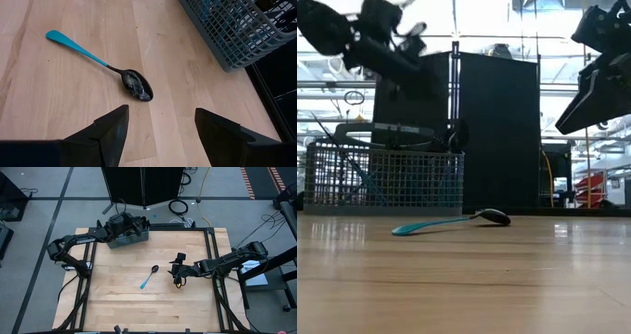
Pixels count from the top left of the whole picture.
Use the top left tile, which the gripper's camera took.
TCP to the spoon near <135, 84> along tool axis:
5.1 in
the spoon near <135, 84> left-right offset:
left: 1.3 in
